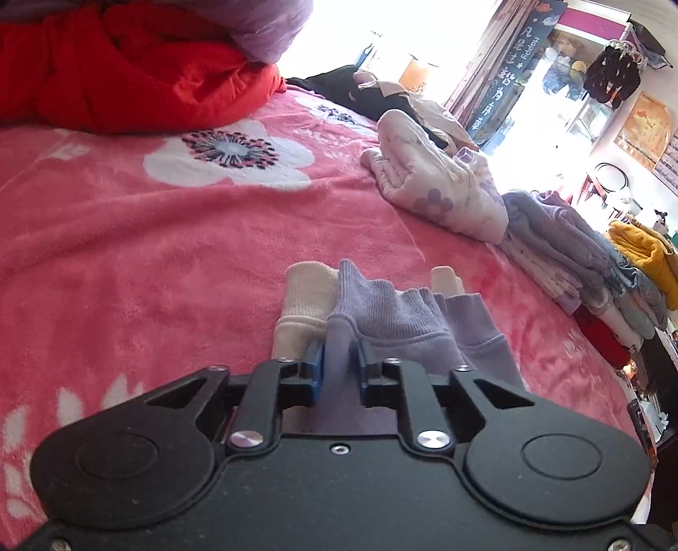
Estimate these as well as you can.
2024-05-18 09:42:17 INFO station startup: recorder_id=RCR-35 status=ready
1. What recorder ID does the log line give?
RCR-35
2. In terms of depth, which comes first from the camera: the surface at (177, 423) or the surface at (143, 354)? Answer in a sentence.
From the camera's viewpoint, the closer of the surface at (177, 423) and the surface at (143, 354) is the surface at (177, 423).
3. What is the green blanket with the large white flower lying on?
The blanket with the large white flower is pink-red, not green, and it seems to be spread over a bed.
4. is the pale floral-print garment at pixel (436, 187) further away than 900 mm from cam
no
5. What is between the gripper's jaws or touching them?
The gripper's jaws are at a light purple piece of clothing with a ribbed edge, but it isn't clear whether they are gripping it.
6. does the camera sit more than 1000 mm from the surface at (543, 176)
yes
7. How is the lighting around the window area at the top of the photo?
Very bright and overexposed
